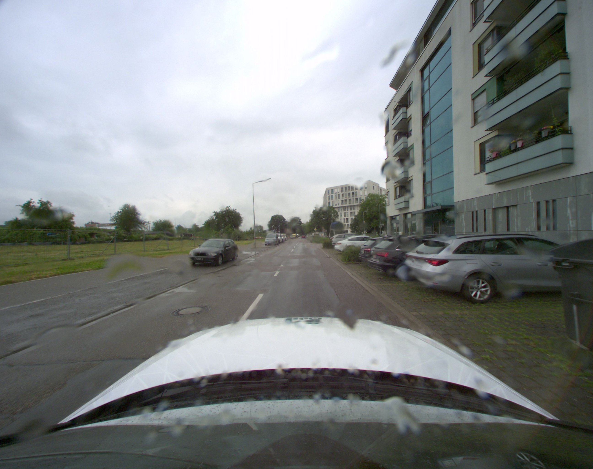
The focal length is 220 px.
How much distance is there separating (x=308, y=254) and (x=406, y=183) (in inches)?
537

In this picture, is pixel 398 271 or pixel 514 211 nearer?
pixel 398 271

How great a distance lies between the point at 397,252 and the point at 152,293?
743 centimetres

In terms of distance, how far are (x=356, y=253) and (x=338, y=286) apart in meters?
5.90

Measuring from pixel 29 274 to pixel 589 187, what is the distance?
20254mm

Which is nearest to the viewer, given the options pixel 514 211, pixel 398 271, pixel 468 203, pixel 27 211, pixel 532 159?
pixel 398 271

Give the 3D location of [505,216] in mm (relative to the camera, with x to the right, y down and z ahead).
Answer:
(10331, -829, 11173)

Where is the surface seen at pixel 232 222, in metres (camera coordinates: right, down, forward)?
(-24.50, -3.81, 79.54)

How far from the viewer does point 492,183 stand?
11.3 m

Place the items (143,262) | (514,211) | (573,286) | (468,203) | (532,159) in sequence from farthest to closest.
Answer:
(468,203) → (143,262) → (514,211) → (532,159) → (573,286)

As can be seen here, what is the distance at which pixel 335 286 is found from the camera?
6.55 metres

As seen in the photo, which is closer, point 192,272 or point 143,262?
point 192,272

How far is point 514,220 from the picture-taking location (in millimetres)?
10710

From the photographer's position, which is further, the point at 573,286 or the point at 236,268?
the point at 236,268

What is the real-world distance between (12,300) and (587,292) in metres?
10.4

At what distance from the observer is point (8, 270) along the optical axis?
9.12m

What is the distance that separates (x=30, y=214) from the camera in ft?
135

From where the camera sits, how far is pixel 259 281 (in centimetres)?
744

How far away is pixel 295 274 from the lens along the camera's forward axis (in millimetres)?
8697

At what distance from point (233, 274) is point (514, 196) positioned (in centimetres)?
1346

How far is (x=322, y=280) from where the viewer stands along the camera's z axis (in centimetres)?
744

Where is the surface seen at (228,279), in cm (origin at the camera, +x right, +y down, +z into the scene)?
(-258, 164, 797)

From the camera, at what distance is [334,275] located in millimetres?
8372
